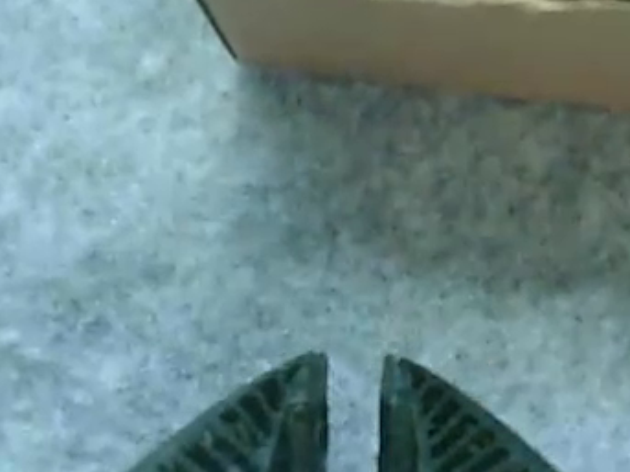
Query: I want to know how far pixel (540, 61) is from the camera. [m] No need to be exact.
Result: 0.12 meters.
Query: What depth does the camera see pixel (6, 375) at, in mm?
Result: 142 millimeters.
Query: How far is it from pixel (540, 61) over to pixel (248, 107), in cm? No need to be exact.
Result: 5 centimeters.
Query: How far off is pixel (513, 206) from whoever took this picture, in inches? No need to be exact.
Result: 5 inches.
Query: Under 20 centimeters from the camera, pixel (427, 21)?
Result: Yes.
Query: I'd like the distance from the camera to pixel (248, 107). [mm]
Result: 146 millimeters.
